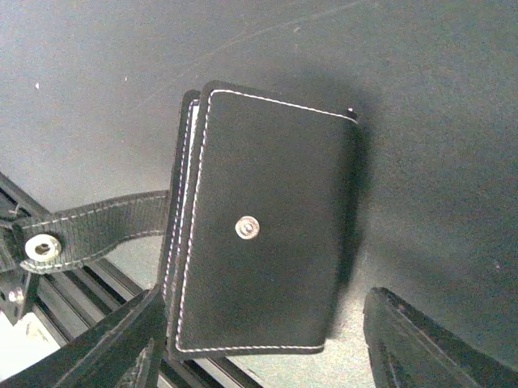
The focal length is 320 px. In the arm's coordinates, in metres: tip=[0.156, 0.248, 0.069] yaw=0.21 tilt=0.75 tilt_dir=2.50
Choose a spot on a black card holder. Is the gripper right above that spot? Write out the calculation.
Black card holder: at (267, 242)
Where the gripper would land: (316, 283)
Offset right in the picture ≈ -0.013 m
Offset up in the picture ≈ 0.017 m
Picture right, in the arm's axes = (cos(yaw), sin(yaw)) = (cos(0.21), sin(0.21)) = (0.978, 0.208)
Picture up, in the arm's axes = (-sin(yaw), cos(yaw)) = (-0.208, 0.978)
Move = offset right × picture right + offset up × picture up = -0.013 × (0.978, 0.208) + 0.017 × (-0.208, 0.978) = (-0.016, 0.014) m
Goal = tip + move = (0.156, 0.248) + (-0.016, 0.014) = (0.140, 0.262) m
Distance to move = √((-0.016)² + 0.014²) = 0.021 m
Lined up (within 0.02 m)? 0.021 ≥ 0.02, so no
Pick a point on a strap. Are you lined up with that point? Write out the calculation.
Strap: at (105, 226)
Where the gripper would land: (316, 283)
Offset right in the picture ≈ -0.067 m
Offset up in the picture ≈ 0.023 m
Picture right, in the arm's axes = (cos(yaw), sin(yaw)) = (cos(0.21), sin(0.21)) = (0.978, 0.208)
Picture up, in the arm's axes = (-sin(yaw), cos(yaw)) = (-0.208, 0.978)
Move = offset right × picture right + offset up × picture up = -0.067 × (0.978, 0.208) + 0.023 × (-0.208, 0.978) = (-0.070, 0.009) m
Goal = tip + move = (0.156, 0.248) + (-0.070, 0.009) = (0.086, 0.257) m
Distance to move = √((-0.070)² + 0.009²) = 0.071 m
Lined up (within 0.02 m)? 0.071 ≥ 0.02, so no
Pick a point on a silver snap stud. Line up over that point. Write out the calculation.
Silver snap stud: at (248, 229)
Where the gripper would land: (316, 283)
Offset right in the picture ≈ -0.017 m
Offset up in the picture ≈ 0.022 m
Picture right, in the arm's axes = (cos(yaw), sin(yaw)) = (cos(0.21), sin(0.21)) = (0.978, 0.208)
Picture up, in the arm's axes = (-sin(yaw), cos(yaw)) = (-0.208, 0.978)
Move = offset right × picture right + offset up × picture up = -0.017 × (0.978, 0.208) + 0.022 × (-0.208, 0.978) = (-0.021, 0.018) m
Goal = tip + move = (0.156, 0.248) + (-0.021, 0.018) = (0.135, 0.266) m
Distance to move = √((-0.021)² + 0.018²) = 0.028 m
Lined up before moving (within 0.02 m)? 0.028 ≥ 0.02, so no
